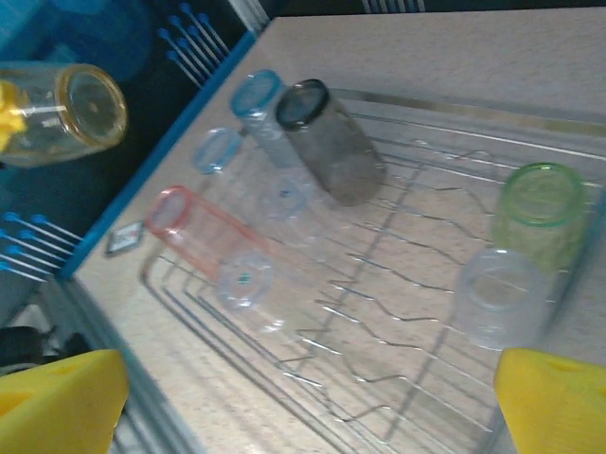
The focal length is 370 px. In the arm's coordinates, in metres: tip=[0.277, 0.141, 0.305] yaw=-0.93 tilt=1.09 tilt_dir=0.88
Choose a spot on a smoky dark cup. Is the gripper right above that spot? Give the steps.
Smoky dark cup: pixel (331, 147)
Going straight down, the gripper lands at: (456, 438)
Gap right in the picture ≈ -0.050 m
Gap up in the picture ≈ 0.257 m
Picture right, in the arm's axes = (cos(yaw), sin(yaw)) = (cos(-0.93), sin(-0.93)) = (0.598, -0.802)
Picture up, in the arm's axes = (-sin(yaw), cos(yaw)) = (0.802, 0.598)
Move = gap right × picture right + gap up × picture up = -0.050 × (0.598, -0.802) + 0.257 × (0.802, 0.598) = (0.176, 0.194) m
Goal = tip + move = (0.277, 0.141) + (0.176, 0.194) = (0.453, 0.335) m
Length of the move = √(0.176² + 0.194²) = 0.262 m
Lined up (within 0.02 m)? 0.262 ≥ 0.02, so no
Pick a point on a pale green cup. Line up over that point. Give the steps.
Pale green cup: pixel (540, 214)
Going straight down, the gripper lands at: (456, 438)
Gap right in the picture ≈ 0.103 m
Gap up in the picture ≈ 0.136 m
Picture right, in the arm's axes = (cos(yaw), sin(yaw)) = (cos(-0.93), sin(-0.93)) = (0.598, -0.802)
Picture up, in the arm's axes = (-sin(yaw), cos(yaw)) = (0.802, 0.598)
Move = gap right × picture right + gap up × picture up = 0.103 × (0.598, -0.802) + 0.136 × (0.802, 0.598) = (0.171, -0.001) m
Goal = tip + move = (0.277, 0.141) + (0.171, -0.001) = (0.448, 0.140) m
Length of the move = √(0.171² + (-0.001)²) = 0.171 m
Already lined up (within 0.02 m)? 0.171 ≥ 0.02, so no
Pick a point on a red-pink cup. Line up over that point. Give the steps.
Red-pink cup: pixel (204, 232)
Going straight down, the gripper lands at: (456, 438)
Gap right in the picture ≈ -0.200 m
Gap up in the picture ≈ 0.195 m
Picture right, in the arm's axes = (cos(yaw), sin(yaw)) = (cos(-0.93), sin(-0.93)) = (0.598, -0.802)
Picture up, in the arm's axes = (-sin(yaw), cos(yaw)) = (0.802, 0.598)
Move = gap right × picture right + gap up × picture up = -0.200 × (0.598, -0.802) + 0.195 × (0.802, 0.598) = (0.037, 0.277) m
Goal = tip + move = (0.277, 0.141) + (0.037, 0.277) = (0.314, 0.418) m
Length of the move = √(0.037² + 0.277²) = 0.279 m
Already lined up (within 0.02 m)? 0.279 ≥ 0.02, so no
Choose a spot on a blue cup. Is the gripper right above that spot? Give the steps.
Blue cup: pixel (257, 99)
Going straight down, the gripper lands at: (456, 438)
Gap right in the picture ≈ -0.118 m
Gap up in the picture ≈ 0.323 m
Picture right, in the arm's axes = (cos(yaw), sin(yaw)) = (cos(-0.93), sin(-0.93)) = (0.598, -0.802)
Picture up, in the arm's axes = (-sin(yaw), cos(yaw)) = (0.802, 0.598)
Move = gap right × picture right + gap up × picture up = -0.118 × (0.598, -0.802) + 0.323 × (0.802, 0.598) = (0.188, 0.288) m
Goal = tip + move = (0.277, 0.141) + (0.188, 0.288) = (0.465, 0.429) m
Length of the move = √(0.188² + 0.288²) = 0.344 m
Lined up (within 0.02 m)? 0.344 ≥ 0.02, so no
